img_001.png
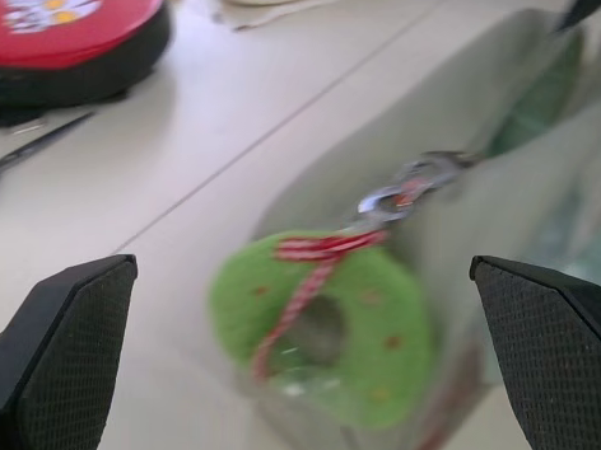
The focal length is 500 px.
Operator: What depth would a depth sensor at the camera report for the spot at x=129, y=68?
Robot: Looks like 43.6 cm.
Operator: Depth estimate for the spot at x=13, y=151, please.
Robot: Close to 40.8 cm.
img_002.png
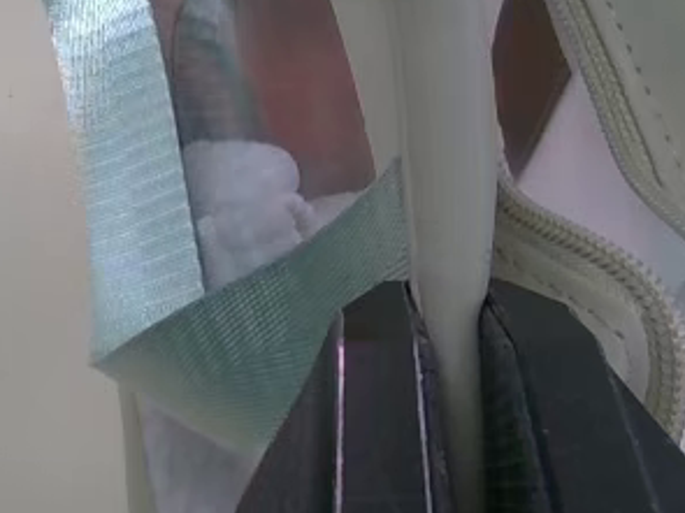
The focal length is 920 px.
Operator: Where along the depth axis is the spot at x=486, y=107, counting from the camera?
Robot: It's about 9.4 cm away.
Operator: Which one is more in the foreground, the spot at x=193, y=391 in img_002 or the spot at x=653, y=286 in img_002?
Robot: The spot at x=653, y=286 in img_002 is nearer the lens.
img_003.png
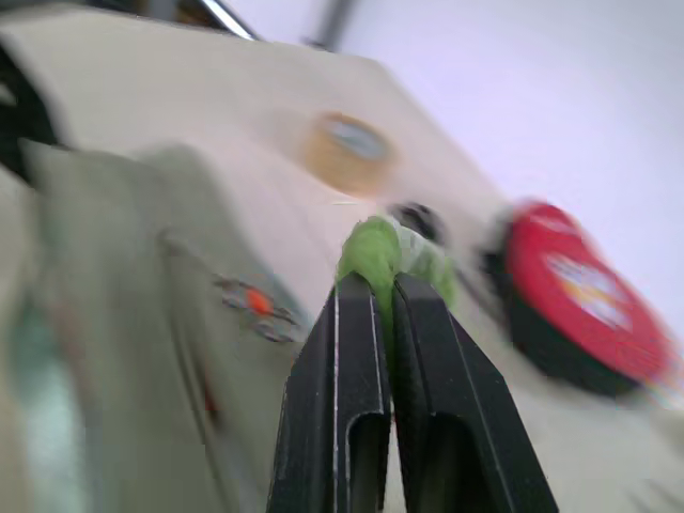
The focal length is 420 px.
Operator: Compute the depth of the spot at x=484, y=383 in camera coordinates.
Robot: Looks like 6.3 cm.
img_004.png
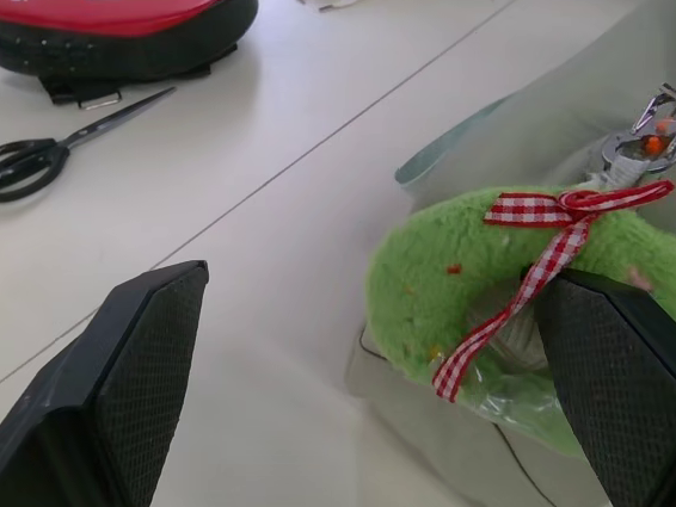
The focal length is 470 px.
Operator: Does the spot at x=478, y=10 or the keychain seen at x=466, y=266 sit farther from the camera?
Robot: the spot at x=478, y=10
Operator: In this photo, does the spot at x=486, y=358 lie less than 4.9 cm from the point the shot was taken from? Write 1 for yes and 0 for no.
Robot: 0
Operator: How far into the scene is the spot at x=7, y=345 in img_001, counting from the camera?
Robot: 6.1 cm from the camera.
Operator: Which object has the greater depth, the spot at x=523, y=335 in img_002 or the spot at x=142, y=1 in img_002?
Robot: The spot at x=142, y=1 in img_002 is more distant.
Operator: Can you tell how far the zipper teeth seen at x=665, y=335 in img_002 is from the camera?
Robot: About 9.2 cm from the camera.
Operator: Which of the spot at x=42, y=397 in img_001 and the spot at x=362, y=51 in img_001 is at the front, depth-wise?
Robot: The spot at x=42, y=397 in img_001 is the nearer one.
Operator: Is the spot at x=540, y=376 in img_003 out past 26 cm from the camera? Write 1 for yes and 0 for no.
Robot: 1
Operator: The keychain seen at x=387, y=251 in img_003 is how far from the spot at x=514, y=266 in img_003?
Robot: That's roughly 35.9 cm.
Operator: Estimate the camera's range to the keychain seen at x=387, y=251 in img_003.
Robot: Depth: 9.4 cm.
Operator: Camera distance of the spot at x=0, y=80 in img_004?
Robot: It's 41.3 cm away.
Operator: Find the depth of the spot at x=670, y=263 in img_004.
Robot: Maybe 8.4 cm.
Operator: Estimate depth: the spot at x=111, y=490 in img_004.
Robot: 6.3 cm.
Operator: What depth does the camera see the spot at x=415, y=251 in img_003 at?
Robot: About 10.8 cm from the camera.
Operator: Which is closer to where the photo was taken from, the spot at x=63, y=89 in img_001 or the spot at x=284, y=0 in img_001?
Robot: It looks like the spot at x=63, y=89 in img_001 is nearer.
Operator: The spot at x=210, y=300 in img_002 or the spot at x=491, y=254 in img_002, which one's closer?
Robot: The spot at x=491, y=254 in img_002 is the nearer one.
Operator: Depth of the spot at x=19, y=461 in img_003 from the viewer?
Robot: I'd estimate 21.9 cm.
